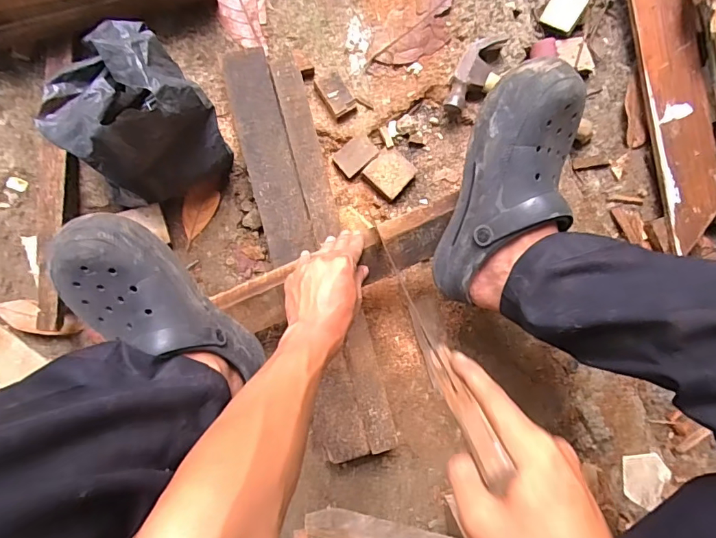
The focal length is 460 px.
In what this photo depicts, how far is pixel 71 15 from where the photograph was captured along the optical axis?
0.585 metres

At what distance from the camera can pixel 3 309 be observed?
2.005 ft

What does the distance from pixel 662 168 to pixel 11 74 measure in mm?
926

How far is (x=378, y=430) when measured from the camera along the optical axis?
2.012 feet

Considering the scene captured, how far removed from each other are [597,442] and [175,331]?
63.0cm

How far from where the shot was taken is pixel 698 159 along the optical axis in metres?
0.682

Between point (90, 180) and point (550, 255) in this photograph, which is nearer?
point (550, 255)

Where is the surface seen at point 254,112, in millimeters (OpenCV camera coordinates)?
(-139, -209, 620)

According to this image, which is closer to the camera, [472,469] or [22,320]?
[472,469]

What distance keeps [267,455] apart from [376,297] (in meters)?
0.402

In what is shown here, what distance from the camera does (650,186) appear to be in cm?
71.7

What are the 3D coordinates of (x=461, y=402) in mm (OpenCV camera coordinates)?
(70, 90, 313)

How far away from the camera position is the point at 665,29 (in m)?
0.684

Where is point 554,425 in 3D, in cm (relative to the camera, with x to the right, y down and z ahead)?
(29.4, 23.4, 69.5)

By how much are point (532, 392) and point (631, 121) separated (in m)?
0.441

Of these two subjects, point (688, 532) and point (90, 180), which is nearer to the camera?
point (688, 532)

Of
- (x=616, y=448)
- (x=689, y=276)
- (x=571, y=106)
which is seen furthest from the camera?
(x=616, y=448)

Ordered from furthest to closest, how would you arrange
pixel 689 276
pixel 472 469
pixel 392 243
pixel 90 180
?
pixel 90 180 > pixel 392 243 > pixel 689 276 > pixel 472 469

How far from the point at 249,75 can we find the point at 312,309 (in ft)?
1.161

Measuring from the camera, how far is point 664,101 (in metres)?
0.682

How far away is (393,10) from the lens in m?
0.680

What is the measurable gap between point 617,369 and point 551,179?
193 mm

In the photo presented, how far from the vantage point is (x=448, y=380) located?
1.087 ft
